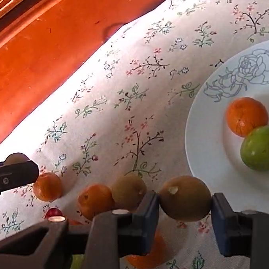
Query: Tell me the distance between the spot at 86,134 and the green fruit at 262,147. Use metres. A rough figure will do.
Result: 0.21 metres
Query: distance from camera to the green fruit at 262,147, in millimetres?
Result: 189 millimetres
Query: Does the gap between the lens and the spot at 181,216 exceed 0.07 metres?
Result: yes
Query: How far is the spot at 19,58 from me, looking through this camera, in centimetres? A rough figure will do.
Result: 39 centimetres
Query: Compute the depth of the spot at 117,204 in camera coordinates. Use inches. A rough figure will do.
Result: 9 inches
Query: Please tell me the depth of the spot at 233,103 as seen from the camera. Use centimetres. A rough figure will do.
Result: 22 centimetres
